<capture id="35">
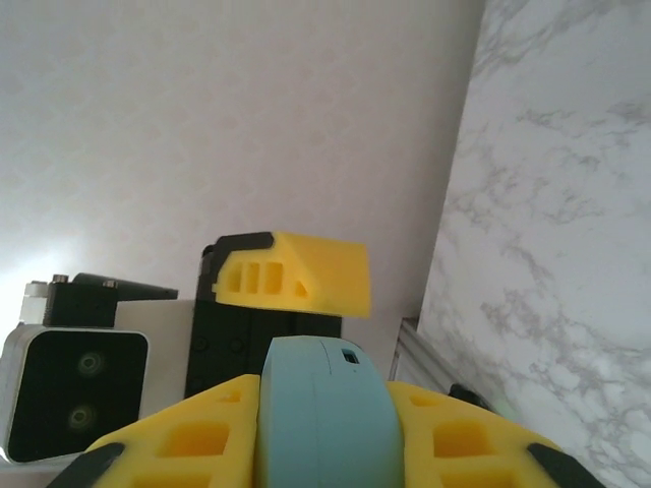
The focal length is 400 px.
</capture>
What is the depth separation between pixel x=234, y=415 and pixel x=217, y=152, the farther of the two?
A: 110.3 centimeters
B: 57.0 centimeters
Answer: B
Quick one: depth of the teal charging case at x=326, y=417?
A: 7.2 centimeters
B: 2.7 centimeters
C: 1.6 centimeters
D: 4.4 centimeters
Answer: A
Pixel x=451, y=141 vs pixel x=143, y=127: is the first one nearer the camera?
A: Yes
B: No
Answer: B
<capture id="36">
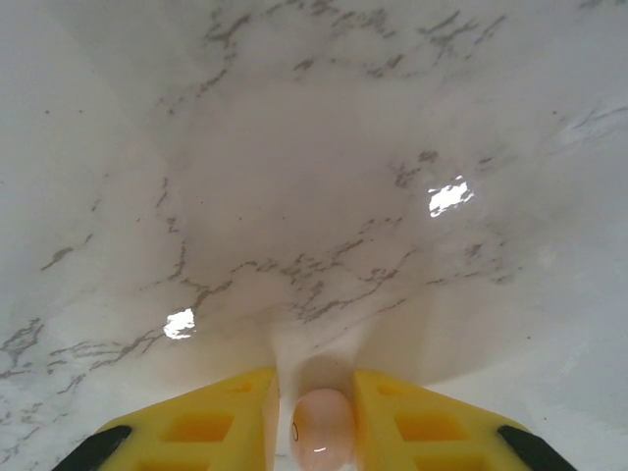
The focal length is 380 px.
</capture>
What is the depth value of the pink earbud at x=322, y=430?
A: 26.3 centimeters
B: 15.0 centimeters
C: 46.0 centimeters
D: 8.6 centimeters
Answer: D
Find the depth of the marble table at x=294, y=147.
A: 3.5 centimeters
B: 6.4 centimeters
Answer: B
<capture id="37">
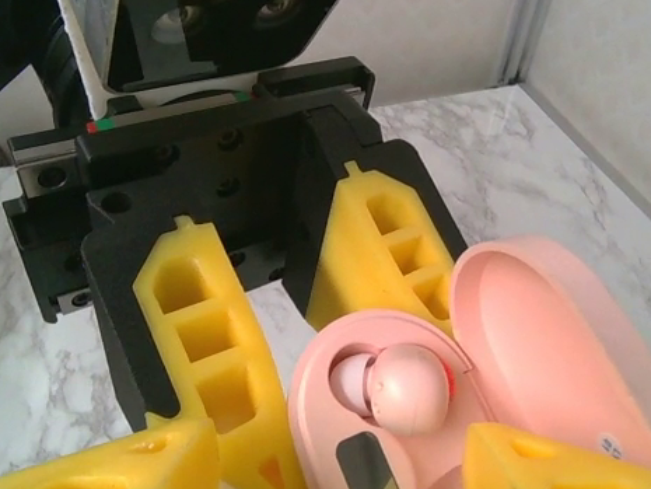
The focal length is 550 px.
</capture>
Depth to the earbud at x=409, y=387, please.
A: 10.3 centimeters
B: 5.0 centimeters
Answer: A
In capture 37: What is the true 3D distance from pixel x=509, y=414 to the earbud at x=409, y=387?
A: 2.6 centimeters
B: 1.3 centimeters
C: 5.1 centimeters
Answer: A
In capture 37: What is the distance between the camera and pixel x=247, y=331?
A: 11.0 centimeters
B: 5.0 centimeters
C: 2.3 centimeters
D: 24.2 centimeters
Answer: A
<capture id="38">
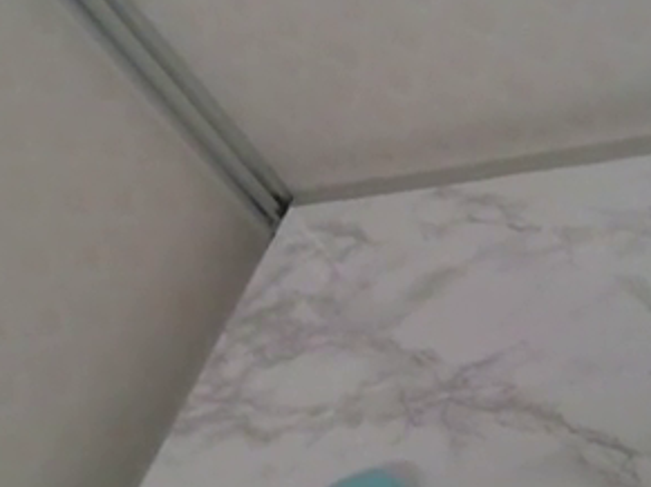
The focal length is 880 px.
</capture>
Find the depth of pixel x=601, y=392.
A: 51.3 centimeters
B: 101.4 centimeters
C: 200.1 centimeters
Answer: A
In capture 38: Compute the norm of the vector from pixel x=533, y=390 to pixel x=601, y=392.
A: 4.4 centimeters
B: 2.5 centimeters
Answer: A
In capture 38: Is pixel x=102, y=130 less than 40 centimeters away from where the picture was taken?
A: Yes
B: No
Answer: B
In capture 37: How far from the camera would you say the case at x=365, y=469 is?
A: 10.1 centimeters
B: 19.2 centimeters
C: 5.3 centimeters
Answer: A
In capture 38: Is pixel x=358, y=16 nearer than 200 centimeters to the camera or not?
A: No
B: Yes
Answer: B
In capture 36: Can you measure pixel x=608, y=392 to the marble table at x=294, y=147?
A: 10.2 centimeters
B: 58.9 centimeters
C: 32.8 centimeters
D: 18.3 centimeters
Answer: A
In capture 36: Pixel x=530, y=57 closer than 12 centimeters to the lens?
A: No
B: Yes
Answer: B
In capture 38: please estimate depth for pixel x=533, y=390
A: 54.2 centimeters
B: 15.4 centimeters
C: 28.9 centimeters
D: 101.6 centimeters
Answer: A
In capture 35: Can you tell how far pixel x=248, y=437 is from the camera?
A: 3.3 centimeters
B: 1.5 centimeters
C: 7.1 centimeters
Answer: C
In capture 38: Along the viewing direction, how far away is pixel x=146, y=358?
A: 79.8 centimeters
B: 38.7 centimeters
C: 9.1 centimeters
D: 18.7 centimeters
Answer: A
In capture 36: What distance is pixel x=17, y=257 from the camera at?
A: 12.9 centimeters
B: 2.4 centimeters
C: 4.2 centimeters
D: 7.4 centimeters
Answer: D
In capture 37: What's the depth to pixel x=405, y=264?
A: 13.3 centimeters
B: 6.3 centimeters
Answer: A
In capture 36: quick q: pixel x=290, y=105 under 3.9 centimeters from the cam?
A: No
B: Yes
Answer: A
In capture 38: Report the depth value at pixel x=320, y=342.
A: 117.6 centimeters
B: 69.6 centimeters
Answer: B
